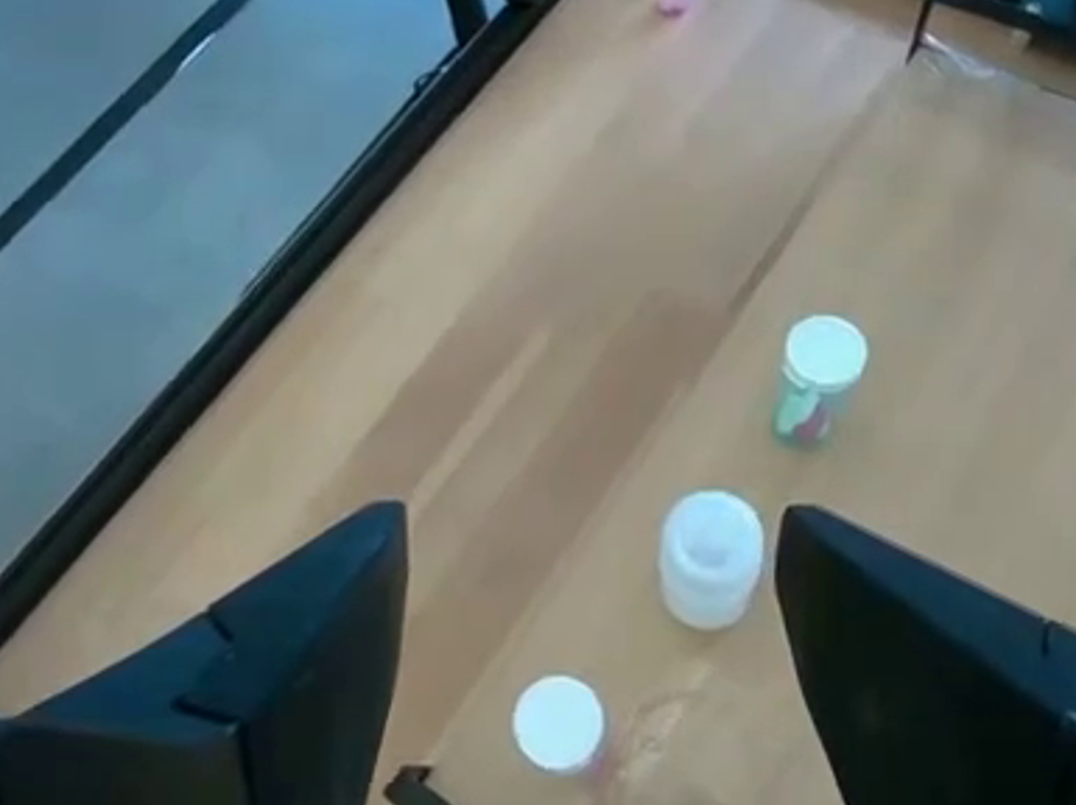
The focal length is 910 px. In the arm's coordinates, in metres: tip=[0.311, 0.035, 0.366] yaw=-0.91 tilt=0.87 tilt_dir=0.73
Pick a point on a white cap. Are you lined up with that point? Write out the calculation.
White cap: pixel (554, 708)
Where the gripper would land if it went straight down: (601, 789)
Offset right in the picture ~ -0.013 m
Offset up in the picture ~ 0.015 m
Picture right, in the arm's axes = (cos(yaw), sin(yaw)) = (cos(-0.91), sin(-0.91)) = (0.614, -0.790)
Picture up, in the arm's axes = (-sin(yaw), cos(yaw)) = (0.790, 0.614)
Move = offset right * picture right + offset up * picture up = -0.013 * (0.614, -0.790) + 0.015 * (0.790, 0.614) = (0.004, 0.019) m
New position = tip + move = (0.311, 0.035) + (0.004, 0.019) = (0.315, 0.054) m
Length of the move = sqrt(0.004**2 + 0.019**2) = 0.019 m
Lined up (within 0.02 m)? 0.019 < 0.02, so yes
